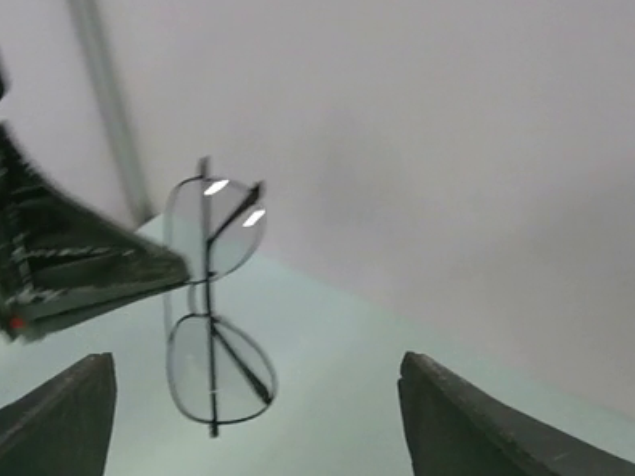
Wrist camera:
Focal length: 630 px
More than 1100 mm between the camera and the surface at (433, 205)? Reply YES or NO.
NO
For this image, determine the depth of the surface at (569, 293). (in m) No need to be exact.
Approx. 0.63 m
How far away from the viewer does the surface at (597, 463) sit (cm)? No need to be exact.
Approx. 8 cm
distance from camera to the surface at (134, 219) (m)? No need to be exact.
Approx. 1.04 m
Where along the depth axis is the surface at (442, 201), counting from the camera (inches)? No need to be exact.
Approx. 26 in
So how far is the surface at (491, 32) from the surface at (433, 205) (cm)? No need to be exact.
Approx. 18 cm
